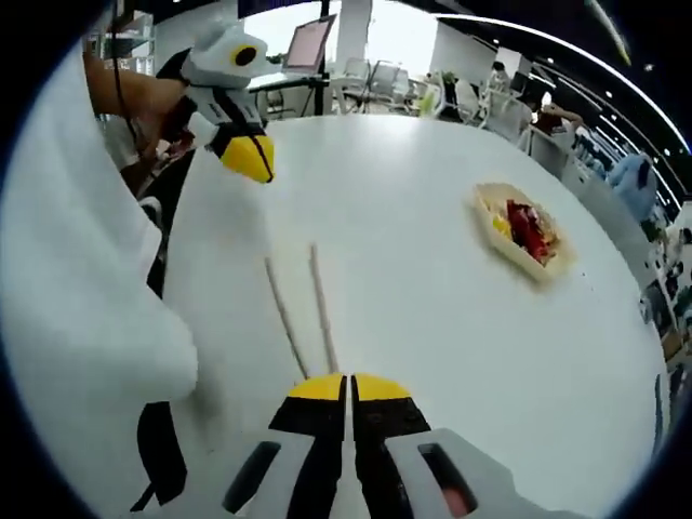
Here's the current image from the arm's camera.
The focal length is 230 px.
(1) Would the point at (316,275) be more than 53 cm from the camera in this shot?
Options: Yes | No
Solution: No
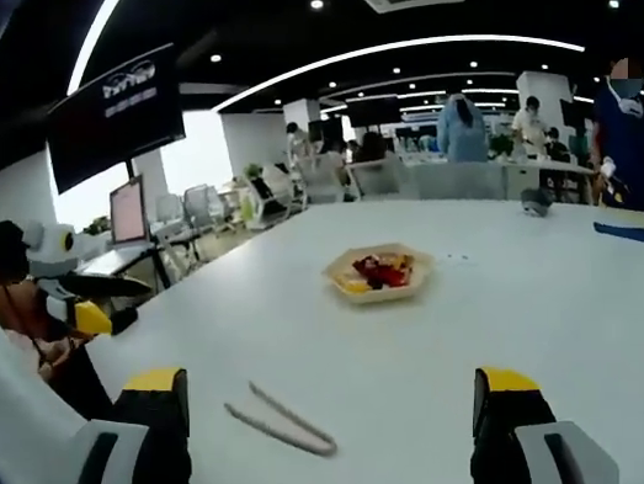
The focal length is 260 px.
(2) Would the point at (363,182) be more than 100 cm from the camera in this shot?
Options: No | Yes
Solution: Yes
